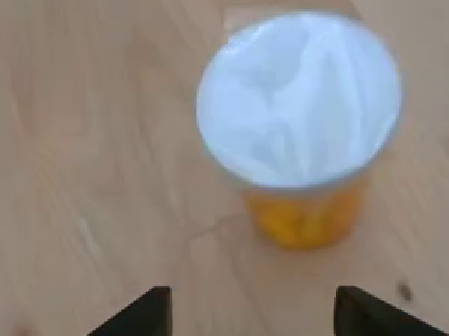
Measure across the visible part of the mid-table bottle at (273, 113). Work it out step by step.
Actual size ≈ 4.4 cm
Endpoints: (201, 82), (375, 157)
Apparent size = √((375 - 201)² + (157 - 82)²) = 189 px
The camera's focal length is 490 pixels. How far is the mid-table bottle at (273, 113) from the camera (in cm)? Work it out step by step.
Depth = focal length · actual size / apparent size = 490 · 4.4 / 189 = 11.4 cm
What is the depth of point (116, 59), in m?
0.203
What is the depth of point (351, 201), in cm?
14.2
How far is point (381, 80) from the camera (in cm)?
10.7
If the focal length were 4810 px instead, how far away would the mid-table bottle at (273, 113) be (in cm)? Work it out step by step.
Depth = focal length · actual size / apparent size = 4810 · 4.4 / 189 = 112.0 cm
